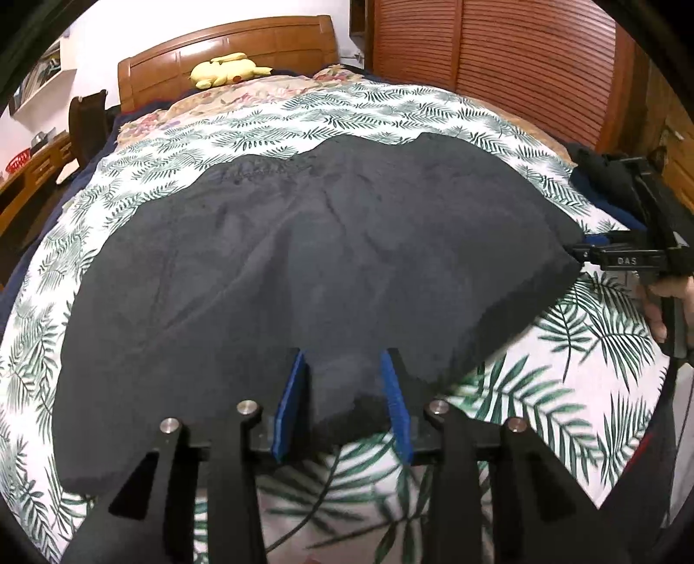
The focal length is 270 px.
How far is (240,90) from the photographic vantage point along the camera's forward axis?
1005mm

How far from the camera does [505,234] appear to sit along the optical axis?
0.205m

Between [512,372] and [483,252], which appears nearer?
[512,372]

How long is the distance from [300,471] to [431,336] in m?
0.104

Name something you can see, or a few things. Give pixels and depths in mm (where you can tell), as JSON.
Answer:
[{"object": "dark garment", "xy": [312, 260], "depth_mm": 177}, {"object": "wooden headboard", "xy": [243, 44]}, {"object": "yellow plush toy", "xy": [224, 70]}]

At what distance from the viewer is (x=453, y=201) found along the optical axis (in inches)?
9.35

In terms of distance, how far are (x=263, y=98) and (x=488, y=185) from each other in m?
1.071

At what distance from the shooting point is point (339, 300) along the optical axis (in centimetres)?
15.8

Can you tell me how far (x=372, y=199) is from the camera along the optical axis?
232mm

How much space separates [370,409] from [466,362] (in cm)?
7.0

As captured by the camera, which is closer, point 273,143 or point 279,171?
point 279,171

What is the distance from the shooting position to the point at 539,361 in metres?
0.147

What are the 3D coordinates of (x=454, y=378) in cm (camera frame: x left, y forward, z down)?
(-6.4, 14.1, 5.2)

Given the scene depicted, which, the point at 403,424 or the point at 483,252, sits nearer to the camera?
the point at 403,424

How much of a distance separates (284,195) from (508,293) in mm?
216

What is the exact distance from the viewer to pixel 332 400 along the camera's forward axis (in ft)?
0.366

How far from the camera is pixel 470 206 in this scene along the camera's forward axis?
231mm

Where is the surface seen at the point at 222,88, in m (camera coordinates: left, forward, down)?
(0.657, 1.021, -1.076)
